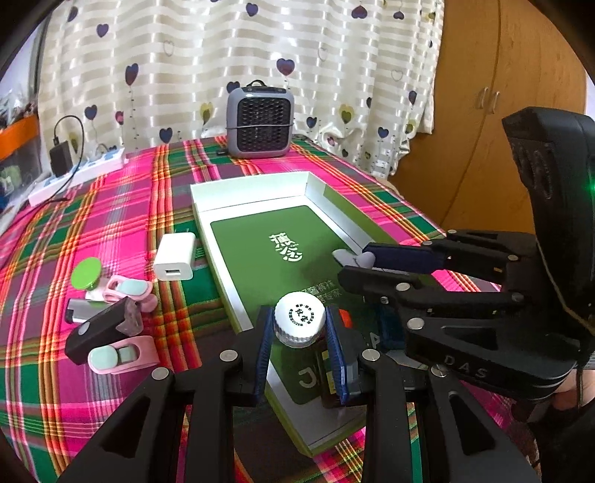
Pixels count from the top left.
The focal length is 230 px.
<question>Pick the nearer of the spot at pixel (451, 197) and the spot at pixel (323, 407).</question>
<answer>spot at pixel (323, 407)</answer>
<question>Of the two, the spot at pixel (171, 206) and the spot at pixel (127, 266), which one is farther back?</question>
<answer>spot at pixel (171, 206)</answer>
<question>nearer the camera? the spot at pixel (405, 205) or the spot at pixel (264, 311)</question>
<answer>spot at pixel (264, 311)</answer>
